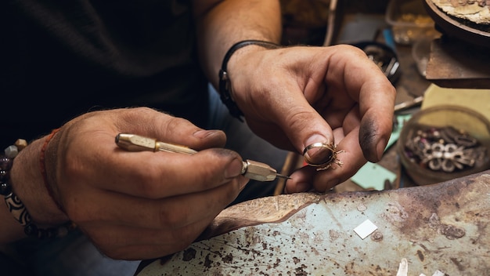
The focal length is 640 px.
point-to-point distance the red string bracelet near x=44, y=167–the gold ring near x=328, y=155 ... 7 inches
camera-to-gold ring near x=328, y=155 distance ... 17 inches
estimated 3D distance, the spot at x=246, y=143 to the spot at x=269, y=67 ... 6 inches
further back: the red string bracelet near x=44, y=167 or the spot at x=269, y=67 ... The spot at x=269, y=67
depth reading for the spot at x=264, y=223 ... 16 inches
